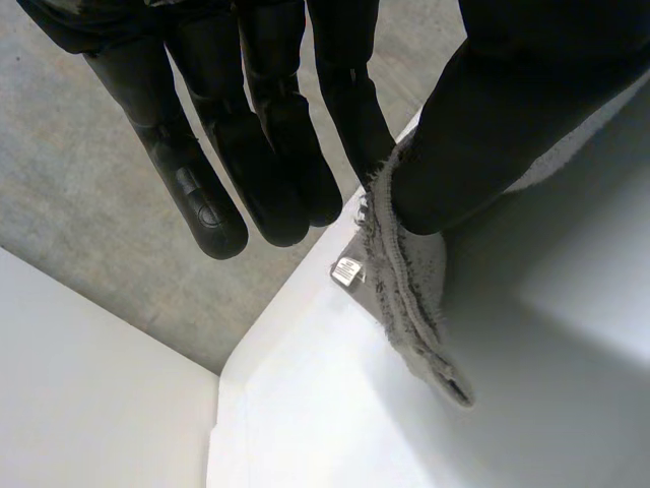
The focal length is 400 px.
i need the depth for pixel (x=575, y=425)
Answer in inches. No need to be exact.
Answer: 7
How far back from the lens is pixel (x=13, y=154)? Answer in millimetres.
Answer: 550
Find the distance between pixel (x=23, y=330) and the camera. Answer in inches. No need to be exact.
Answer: 18
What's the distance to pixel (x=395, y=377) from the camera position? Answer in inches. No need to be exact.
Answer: 11
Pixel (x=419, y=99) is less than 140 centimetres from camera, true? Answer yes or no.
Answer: yes
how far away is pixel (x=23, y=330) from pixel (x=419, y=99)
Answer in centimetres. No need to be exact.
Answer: 65
